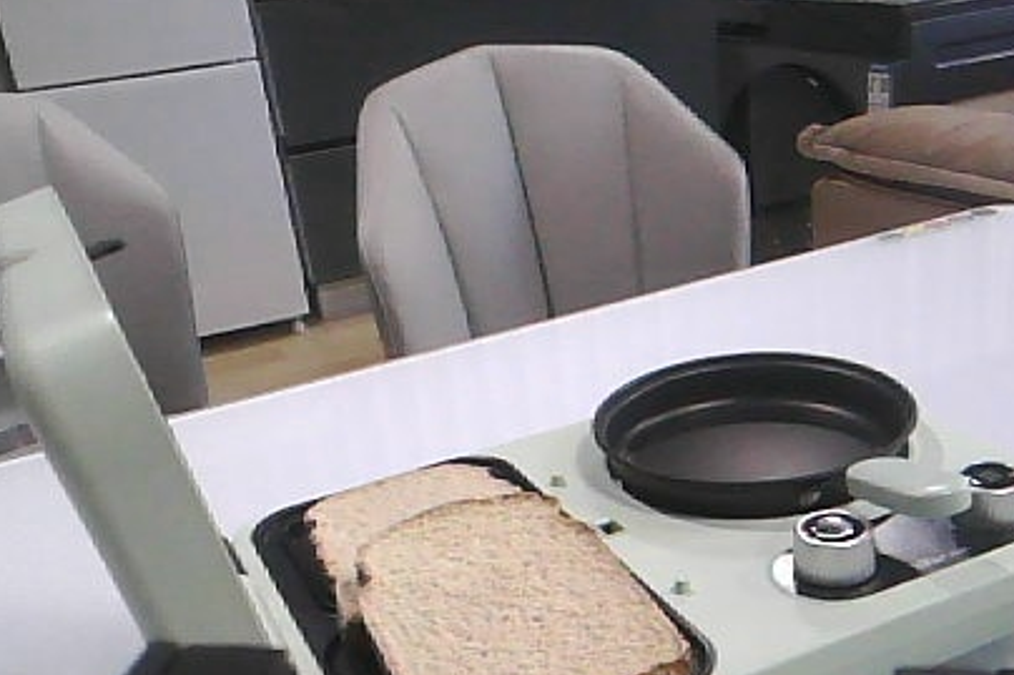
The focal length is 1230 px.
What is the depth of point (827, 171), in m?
2.041
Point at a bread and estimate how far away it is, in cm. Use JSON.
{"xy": [515, 631], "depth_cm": 47.0}
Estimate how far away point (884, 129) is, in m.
1.943
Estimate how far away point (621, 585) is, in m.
0.487
